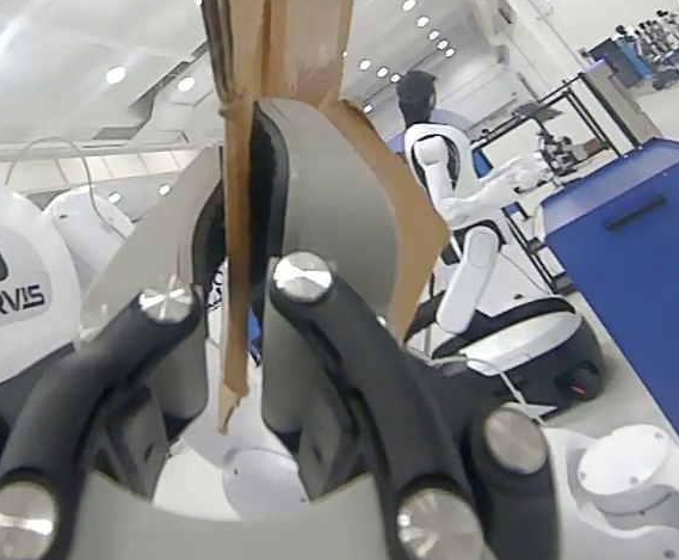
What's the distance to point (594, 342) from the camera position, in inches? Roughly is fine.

The depth is 103 in.

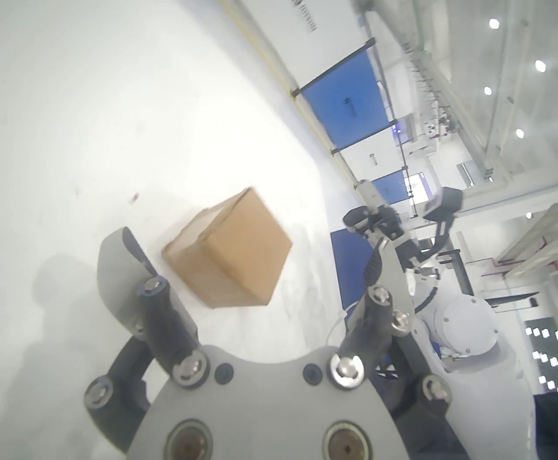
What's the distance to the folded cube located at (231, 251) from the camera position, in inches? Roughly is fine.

The depth is 6 in.

